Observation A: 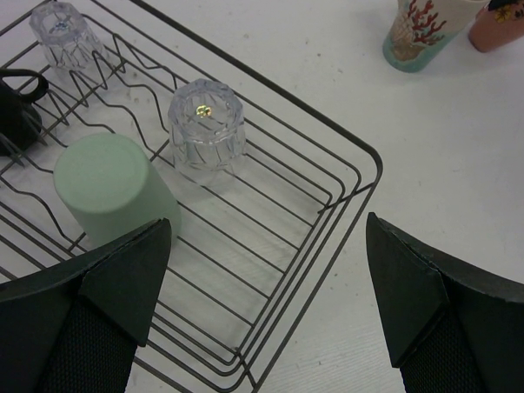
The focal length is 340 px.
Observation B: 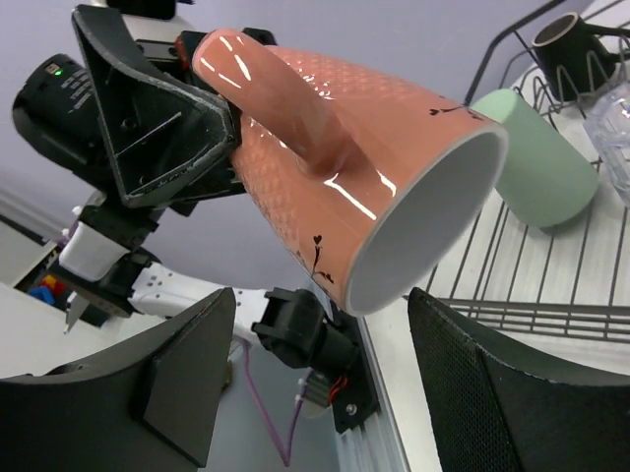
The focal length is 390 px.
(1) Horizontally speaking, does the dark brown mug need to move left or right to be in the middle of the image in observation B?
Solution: left
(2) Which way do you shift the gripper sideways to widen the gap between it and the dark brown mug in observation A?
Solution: right
